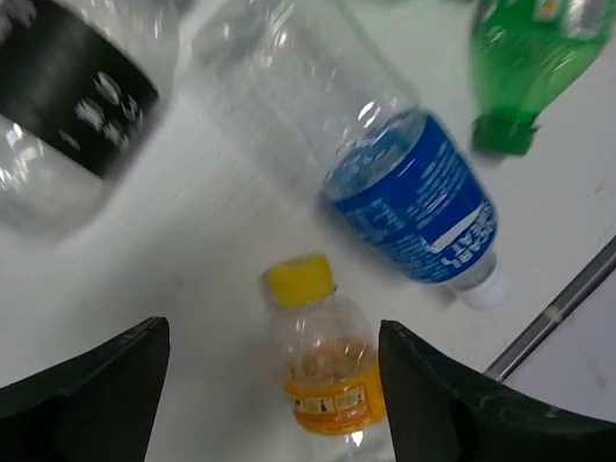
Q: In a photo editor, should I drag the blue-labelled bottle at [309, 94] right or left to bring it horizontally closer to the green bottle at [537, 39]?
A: right
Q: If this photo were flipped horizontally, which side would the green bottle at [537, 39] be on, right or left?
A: left
